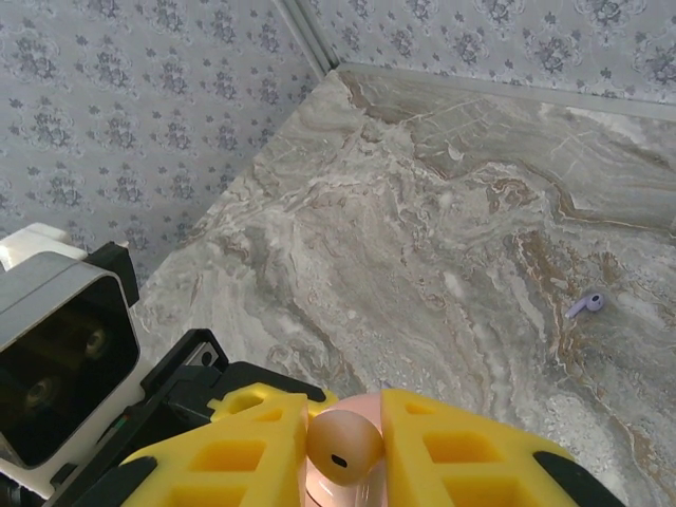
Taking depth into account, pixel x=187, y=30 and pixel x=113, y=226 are thirteen inches apart.
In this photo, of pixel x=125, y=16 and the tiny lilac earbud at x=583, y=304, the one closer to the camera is the tiny lilac earbud at x=583, y=304.
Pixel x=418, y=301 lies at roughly seventeen inches from the camera.
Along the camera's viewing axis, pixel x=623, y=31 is sixteen inches out.
